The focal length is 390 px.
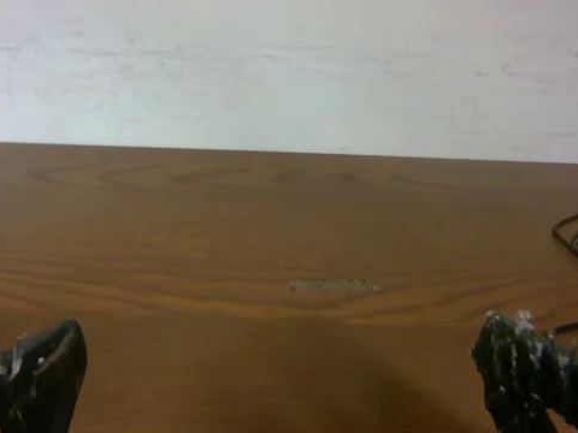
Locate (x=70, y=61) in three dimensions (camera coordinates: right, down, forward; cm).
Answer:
(-31.3, -22.1, 54.1)

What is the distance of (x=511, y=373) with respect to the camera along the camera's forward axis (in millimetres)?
83

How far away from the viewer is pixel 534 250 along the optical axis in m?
0.42

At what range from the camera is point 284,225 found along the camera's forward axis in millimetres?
441

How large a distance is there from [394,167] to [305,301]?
31.9cm

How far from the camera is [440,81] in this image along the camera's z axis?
56.5 centimetres

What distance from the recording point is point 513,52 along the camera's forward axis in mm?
547

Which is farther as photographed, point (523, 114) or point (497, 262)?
point (523, 114)

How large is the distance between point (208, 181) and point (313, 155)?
0.18 m

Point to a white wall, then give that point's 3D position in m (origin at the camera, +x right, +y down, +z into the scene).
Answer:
[277,72], at (-0.017, -0.205, 0.554)

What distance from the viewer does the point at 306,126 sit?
0.60 metres

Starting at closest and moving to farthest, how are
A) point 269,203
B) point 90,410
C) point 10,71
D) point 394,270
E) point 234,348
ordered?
point 90,410 < point 234,348 < point 394,270 < point 269,203 < point 10,71

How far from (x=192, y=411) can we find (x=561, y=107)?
0.64 meters

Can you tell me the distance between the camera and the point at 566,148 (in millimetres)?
621

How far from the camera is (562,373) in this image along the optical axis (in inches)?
2.78

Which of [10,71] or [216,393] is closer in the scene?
[216,393]

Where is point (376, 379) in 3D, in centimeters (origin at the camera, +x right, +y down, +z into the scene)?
(6.2, 11.6, 28.0)

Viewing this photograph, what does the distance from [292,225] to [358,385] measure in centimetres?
20.4
